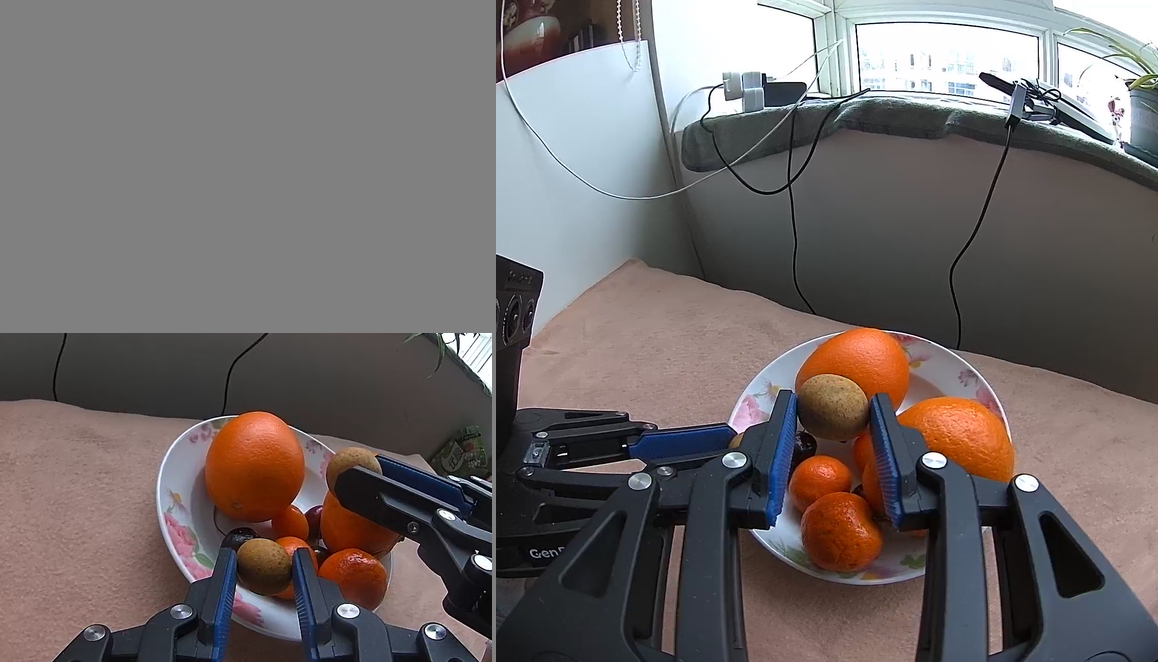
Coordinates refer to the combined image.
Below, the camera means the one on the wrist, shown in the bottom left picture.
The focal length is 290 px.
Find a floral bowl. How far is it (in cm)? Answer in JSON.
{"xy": [176, 494], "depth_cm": 16.8}
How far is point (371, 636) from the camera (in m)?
0.067
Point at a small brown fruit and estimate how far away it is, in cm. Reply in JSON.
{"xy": [264, 564], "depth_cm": 11.9}
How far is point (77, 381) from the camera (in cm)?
29.9
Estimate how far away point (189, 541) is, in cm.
15.3
